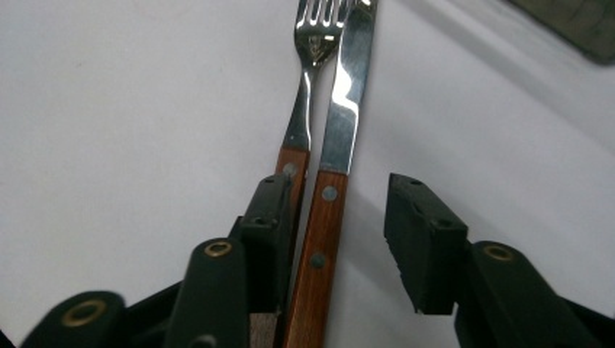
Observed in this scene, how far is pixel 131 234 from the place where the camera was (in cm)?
14.1

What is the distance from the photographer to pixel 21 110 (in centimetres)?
15.6

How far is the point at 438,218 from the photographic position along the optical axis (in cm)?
7.1

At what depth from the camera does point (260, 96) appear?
14.9 cm

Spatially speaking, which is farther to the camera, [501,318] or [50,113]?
[50,113]

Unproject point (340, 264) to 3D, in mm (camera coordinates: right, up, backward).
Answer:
(14, -38, -133)

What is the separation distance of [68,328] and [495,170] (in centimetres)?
14.9

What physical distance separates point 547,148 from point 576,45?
50mm

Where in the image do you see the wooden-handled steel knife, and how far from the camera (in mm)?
[334,196], 133 mm

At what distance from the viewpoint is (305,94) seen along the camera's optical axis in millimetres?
147

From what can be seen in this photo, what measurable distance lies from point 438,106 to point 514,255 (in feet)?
0.303

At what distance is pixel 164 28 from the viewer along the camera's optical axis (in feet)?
0.520

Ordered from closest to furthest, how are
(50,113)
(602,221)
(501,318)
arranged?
(501,318) → (602,221) → (50,113)

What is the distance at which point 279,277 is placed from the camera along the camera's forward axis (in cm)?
7.2

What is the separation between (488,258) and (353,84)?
10.1cm

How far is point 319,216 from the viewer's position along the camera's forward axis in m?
0.131

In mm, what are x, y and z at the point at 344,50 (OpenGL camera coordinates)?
(18, 58, -148)

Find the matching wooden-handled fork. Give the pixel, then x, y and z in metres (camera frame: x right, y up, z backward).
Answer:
(308, 93), at (0.000, 0.037, -0.147)

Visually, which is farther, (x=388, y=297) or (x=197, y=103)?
(x=197, y=103)
